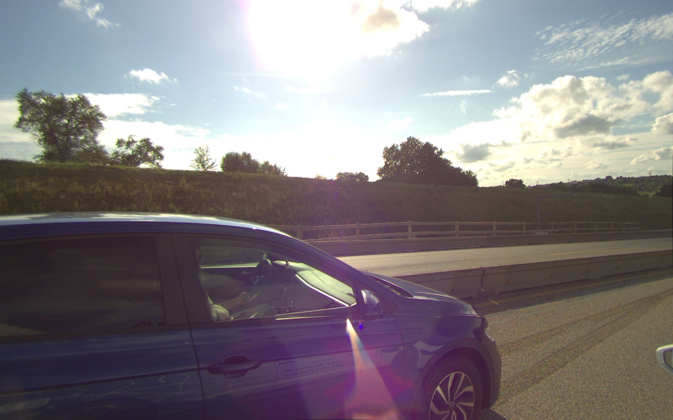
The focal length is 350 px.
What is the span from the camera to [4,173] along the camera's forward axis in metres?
36.4

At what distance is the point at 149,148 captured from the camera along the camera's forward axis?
54.0 meters

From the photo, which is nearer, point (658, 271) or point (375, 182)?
point (658, 271)

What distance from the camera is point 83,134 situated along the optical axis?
57960mm

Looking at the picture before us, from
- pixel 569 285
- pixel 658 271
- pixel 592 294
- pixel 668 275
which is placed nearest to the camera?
pixel 592 294

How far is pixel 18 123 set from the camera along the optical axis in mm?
52878

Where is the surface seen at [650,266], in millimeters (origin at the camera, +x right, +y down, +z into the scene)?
(8837, 1477, 9796)

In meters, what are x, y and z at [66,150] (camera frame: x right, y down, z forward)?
(-42.96, -9.45, 54.39)

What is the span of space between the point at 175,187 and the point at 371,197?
3019 cm

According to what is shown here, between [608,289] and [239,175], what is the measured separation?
162 feet

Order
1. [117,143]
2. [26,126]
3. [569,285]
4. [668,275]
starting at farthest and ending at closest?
[26,126], [117,143], [668,275], [569,285]

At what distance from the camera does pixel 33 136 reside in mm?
53140

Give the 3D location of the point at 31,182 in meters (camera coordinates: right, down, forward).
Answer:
(-32.13, -3.01, 36.04)

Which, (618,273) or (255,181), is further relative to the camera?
(255,181)

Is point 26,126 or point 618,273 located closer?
point 618,273

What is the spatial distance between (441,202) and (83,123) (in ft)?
202

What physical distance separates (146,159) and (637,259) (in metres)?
60.9

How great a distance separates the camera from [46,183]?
37.2 meters

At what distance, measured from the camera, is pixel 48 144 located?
54004mm

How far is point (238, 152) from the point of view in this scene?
67099 mm

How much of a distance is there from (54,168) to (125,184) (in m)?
7.58

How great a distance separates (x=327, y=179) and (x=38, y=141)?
45676 mm

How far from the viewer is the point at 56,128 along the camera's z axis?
174 feet
